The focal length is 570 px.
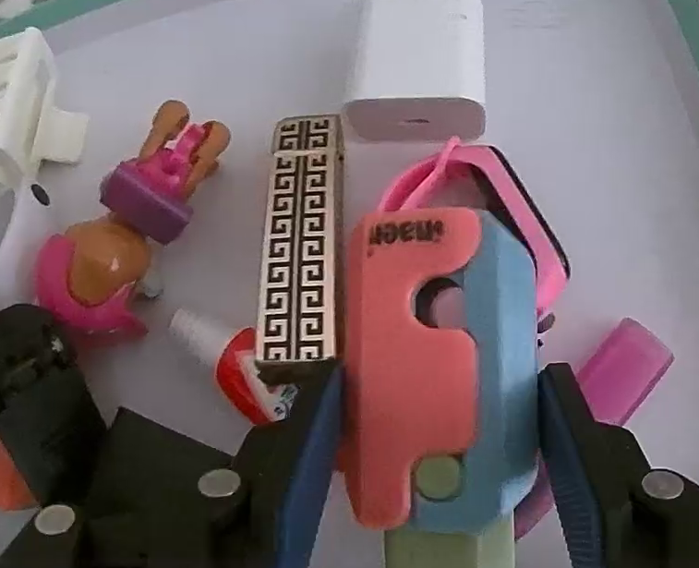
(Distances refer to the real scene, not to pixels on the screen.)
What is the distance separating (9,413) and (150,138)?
9.1 centimetres

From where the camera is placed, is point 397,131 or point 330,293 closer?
point 330,293

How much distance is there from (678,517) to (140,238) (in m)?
0.15

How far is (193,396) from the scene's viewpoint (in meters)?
0.18

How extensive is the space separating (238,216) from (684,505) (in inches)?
6.15

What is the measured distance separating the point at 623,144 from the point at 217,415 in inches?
6.14

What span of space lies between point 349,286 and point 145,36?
0.17m

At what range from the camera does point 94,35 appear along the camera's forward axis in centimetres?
22.1

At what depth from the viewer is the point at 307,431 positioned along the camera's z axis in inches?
3.85

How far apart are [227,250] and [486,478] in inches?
4.61

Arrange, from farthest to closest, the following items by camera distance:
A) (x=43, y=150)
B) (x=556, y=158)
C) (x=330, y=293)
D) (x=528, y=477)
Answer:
(x=43, y=150) → (x=556, y=158) → (x=330, y=293) → (x=528, y=477)

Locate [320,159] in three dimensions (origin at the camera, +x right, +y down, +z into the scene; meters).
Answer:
(-0.009, -0.036, 0.163)

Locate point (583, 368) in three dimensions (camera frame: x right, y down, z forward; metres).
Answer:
(0.065, 0.025, 0.149)

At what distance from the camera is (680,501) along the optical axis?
0.07 meters

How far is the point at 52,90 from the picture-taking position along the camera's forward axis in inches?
7.86

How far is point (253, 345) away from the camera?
0.508ft

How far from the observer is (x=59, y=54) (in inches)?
8.94

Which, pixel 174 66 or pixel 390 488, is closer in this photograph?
pixel 390 488

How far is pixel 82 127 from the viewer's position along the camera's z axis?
0.691 ft

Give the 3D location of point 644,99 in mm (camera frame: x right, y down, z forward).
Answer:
(99, -62, 166)

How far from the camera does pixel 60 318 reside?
0.15 metres

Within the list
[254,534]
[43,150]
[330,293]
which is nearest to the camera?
[254,534]

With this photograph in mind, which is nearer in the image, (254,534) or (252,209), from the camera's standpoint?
(254,534)
